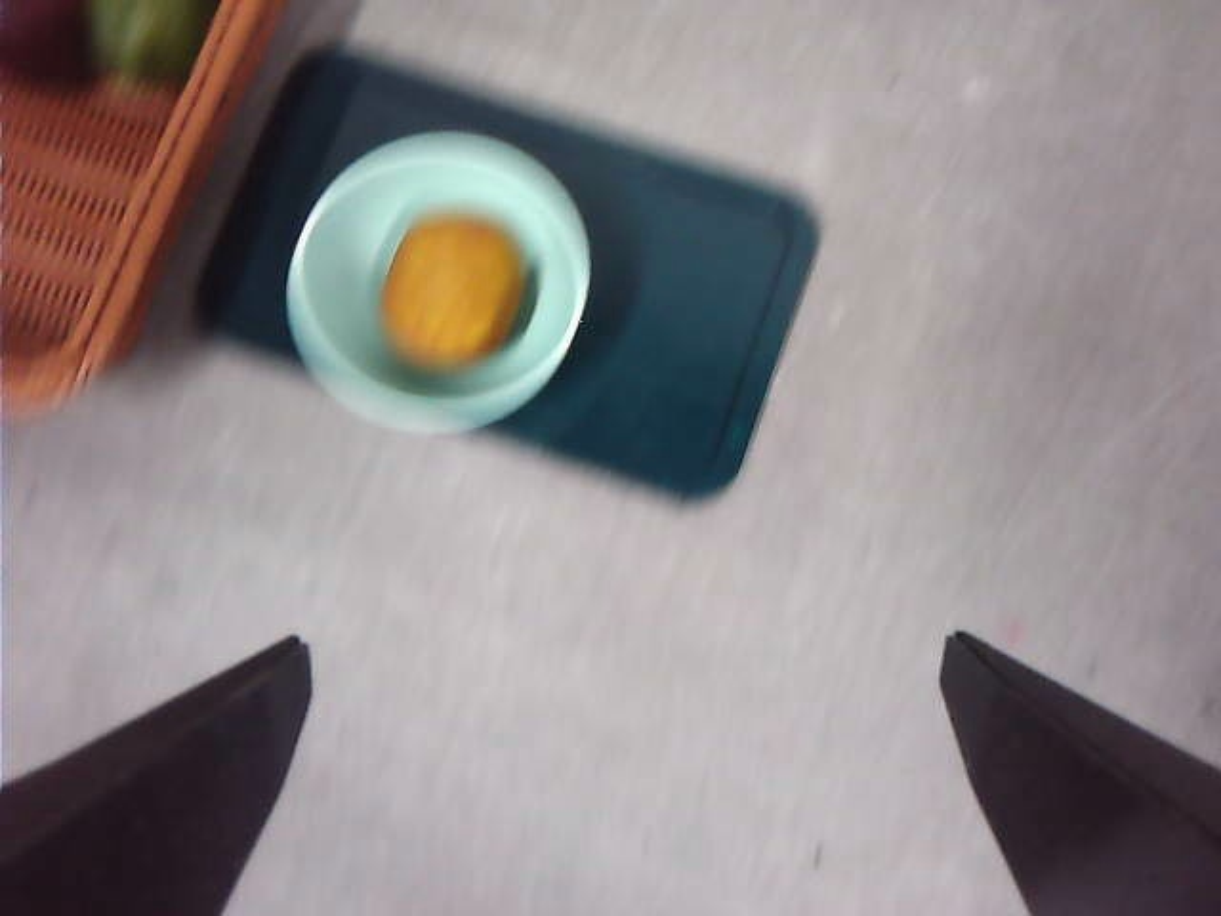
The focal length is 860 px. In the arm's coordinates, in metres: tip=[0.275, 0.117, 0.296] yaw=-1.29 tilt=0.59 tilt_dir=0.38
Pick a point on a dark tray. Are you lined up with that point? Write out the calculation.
Dark tray: at (655, 395)
Going straight down, the gripper lands at: (660, 651)
Error right in the image ≈ -0.003 m
Error up in the image ≈ 0.117 m
Image right, in the arm's axes = (cos(yaw), sin(yaw)) = (cos(-1.29), sin(-1.29)) = (0.277, -0.961)
Image up, in the arm's axes = (-sin(yaw), cos(yaw)) = (0.961, 0.277)
Move = error right × image right + error up × image up = -0.003 × (0.277, -0.961) + 0.117 × (0.961, 0.277) = (0.112, 0.035) m
Goal = tip + move = (0.275, 0.117) + (0.112, 0.035) = (0.387, 0.152) m
Length of the move = √(0.112² + 0.035²) = 0.117 m
Lined up (within 0.02 m)? 0.117 ≥ 0.02, so no
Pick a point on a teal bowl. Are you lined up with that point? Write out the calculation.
Teal bowl: at (416, 176)
Going straight down, the gripper lands at: (660, 651)
Error right in the image ≈ -0.105 m
Error up in the image ≈ 0.198 m
Image right, in the arm's axes = (cos(yaw), sin(yaw)) = (cos(-1.29), sin(-1.29)) = (0.277, -0.961)
Image up, in the arm's axes = (-sin(yaw), cos(yaw)) = (0.961, 0.277)
Move = error right × image right + error up × image up = -0.105 × (0.277, -0.961) + 0.198 × (0.961, 0.277) = (0.161, 0.156) m
Goal = tip + move = (0.275, 0.117) + (0.161, 0.156) = (0.436, 0.273) m
Length of the move = √(0.161² + 0.156²) = 0.224 m
Lined up (within 0.02 m)? 0.224 ≥ 0.02, so no
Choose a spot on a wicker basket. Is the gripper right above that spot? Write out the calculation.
Wicker basket: at (103, 166)
Going straight down, the gripper lands at: (660, 651)
Error right in the image ≈ -0.267 m
Error up in the image ≈ 0.223 m
Image right, in the arm's axes = (cos(yaw), sin(yaw)) = (cos(-1.29), sin(-1.29)) = (0.277, -0.961)
Image up, in the arm's axes = (-sin(yaw), cos(yaw)) = (0.961, 0.277)
Move = error right × image right + error up × image up = -0.267 × (0.277, -0.961) + 0.223 × (0.961, 0.277) = (0.140, 0.318) m
Goal = tip + move = (0.275, 0.117) + (0.140, 0.318) = (0.415, 0.435) m
Length of the move = √(0.140² + 0.318²) = 0.347 m
Lined up (within 0.02 m)? 0.347 ≥ 0.02, so no
